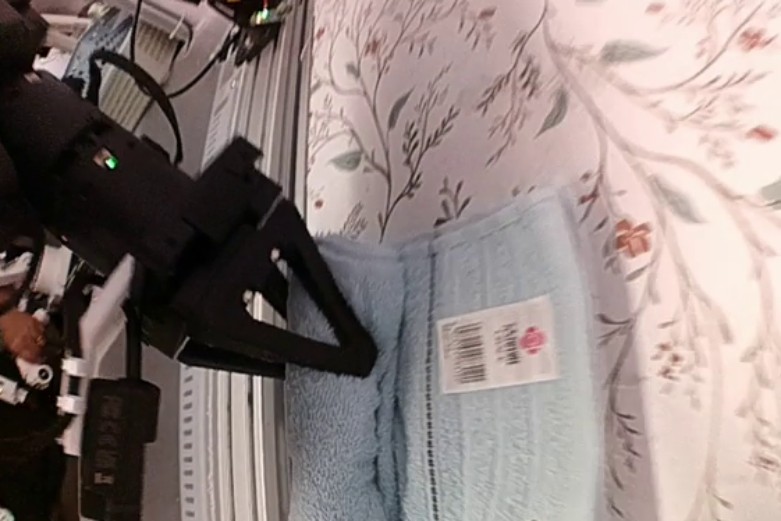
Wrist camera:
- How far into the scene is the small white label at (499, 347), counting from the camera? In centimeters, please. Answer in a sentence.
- The distance between the lens and the small white label at (499, 347) is 18.1 centimeters.
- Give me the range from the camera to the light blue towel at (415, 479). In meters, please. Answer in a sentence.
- Along the camera's viewing axis, the light blue towel at (415, 479) is 0.190 meters out.
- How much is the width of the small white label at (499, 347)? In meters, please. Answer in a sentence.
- The true width of the small white label at (499, 347) is 0.032 meters.
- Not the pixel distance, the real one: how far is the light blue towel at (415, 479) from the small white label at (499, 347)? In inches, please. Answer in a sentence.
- As the crow flies, the light blue towel at (415, 479) to the small white label at (499, 347) is 2.6 inches.
